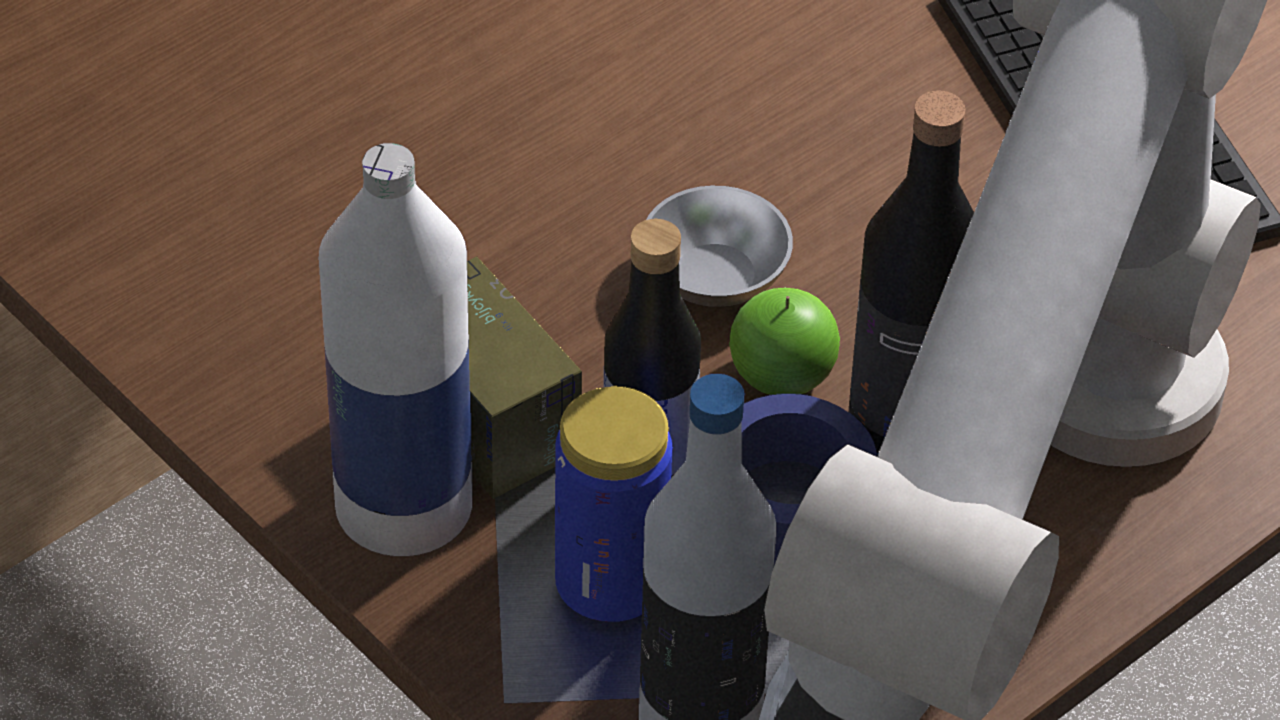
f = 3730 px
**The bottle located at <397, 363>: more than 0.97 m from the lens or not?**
Yes.

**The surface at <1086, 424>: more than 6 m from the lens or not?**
No.

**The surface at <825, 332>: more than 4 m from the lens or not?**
No.

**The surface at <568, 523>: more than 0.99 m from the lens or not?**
Yes.

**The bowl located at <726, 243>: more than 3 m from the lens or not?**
No.

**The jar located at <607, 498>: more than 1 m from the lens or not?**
Yes.

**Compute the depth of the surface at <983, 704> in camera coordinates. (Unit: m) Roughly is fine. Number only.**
1.9

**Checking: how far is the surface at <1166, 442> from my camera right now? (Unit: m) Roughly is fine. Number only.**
2.4

